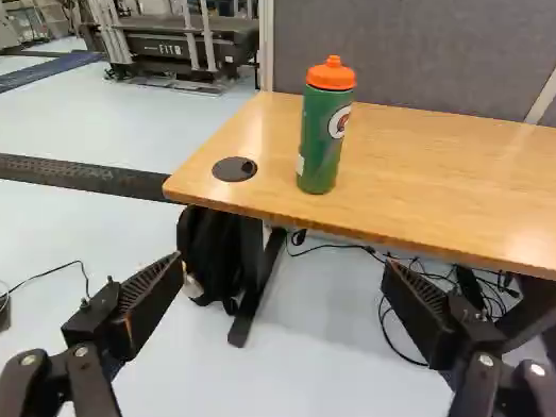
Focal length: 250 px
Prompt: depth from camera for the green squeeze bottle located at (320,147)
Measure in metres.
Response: 0.388 metres

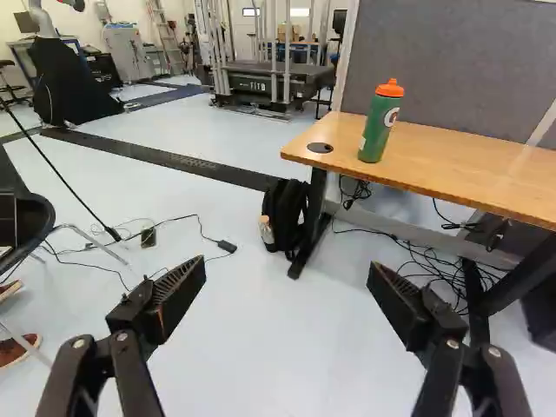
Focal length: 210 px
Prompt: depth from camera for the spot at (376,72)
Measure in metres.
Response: 0.913 metres

